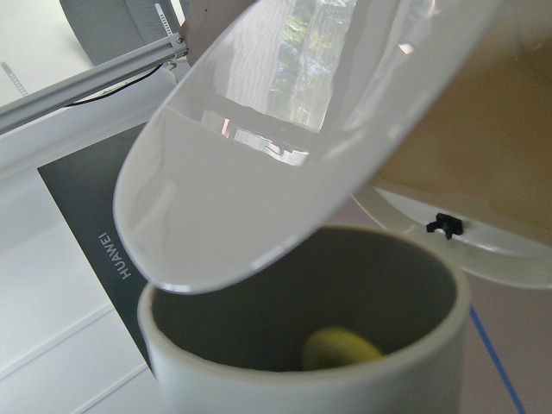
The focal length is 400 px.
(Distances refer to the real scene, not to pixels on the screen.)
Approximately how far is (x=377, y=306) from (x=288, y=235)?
0.152ft

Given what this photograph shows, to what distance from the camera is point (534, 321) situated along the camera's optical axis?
1.282 ft

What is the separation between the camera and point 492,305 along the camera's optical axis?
432mm

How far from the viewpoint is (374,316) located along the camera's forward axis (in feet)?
0.49

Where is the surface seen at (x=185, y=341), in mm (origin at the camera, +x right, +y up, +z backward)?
(-30, -43, -128)

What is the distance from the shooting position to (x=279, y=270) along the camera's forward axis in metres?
0.15

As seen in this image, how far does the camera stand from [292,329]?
15.4 centimetres

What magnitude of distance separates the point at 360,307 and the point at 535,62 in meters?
0.20

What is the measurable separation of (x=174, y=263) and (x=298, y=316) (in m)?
0.05

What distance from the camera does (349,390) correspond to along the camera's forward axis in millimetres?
80

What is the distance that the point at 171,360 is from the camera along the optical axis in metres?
0.09

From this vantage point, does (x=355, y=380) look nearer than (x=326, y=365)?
Yes

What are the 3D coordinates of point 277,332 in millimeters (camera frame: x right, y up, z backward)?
(0, -49, -153)

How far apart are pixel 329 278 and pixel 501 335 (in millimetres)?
404

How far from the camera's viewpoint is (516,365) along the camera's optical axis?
465 mm

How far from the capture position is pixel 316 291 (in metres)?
0.15

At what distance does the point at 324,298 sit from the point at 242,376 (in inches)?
2.84

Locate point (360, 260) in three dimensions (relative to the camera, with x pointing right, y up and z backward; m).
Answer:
(0.031, -0.020, -0.148)

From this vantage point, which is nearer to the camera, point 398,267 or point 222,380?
point 222,380

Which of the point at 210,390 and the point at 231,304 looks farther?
the point at 231,304

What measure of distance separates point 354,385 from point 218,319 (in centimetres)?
6.9
